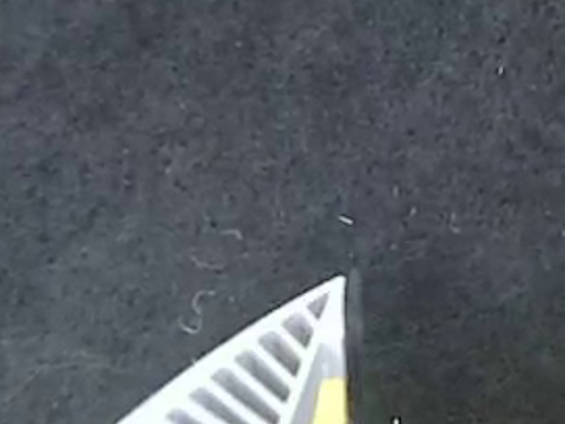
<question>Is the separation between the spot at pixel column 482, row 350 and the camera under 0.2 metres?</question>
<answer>yep</answer>
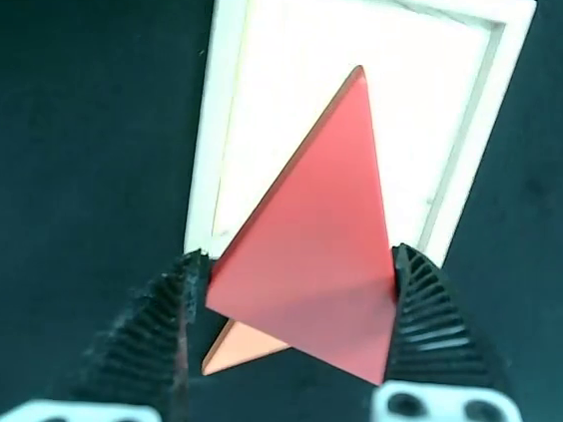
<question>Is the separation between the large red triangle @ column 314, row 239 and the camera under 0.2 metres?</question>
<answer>yep</answer>
